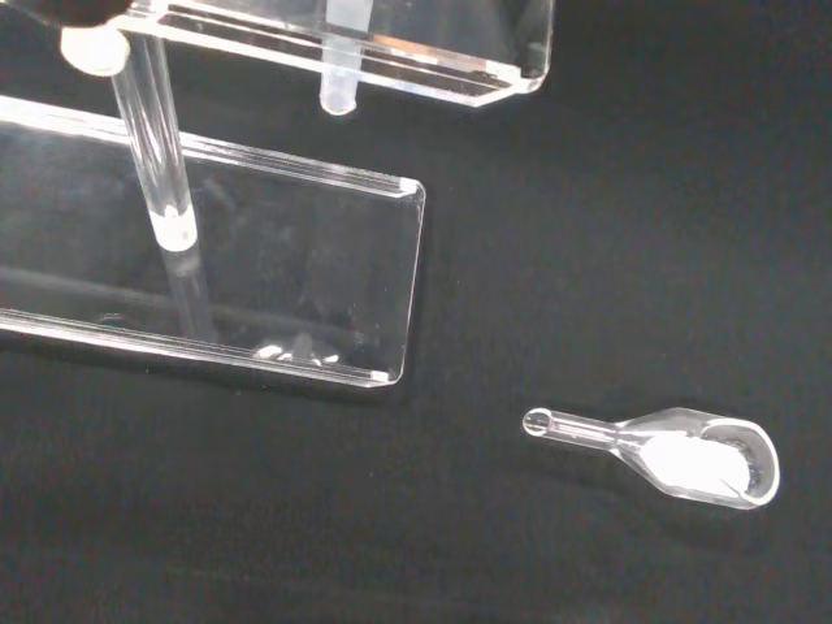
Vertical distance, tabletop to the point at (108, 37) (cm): 15.7
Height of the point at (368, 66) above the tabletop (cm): 18.0
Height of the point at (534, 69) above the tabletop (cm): 18.6
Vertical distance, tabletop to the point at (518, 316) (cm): 0.0
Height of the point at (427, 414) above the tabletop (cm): 0.0
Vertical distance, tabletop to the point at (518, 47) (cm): 18.5
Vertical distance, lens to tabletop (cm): 31.1
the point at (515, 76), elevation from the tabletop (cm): 18.5
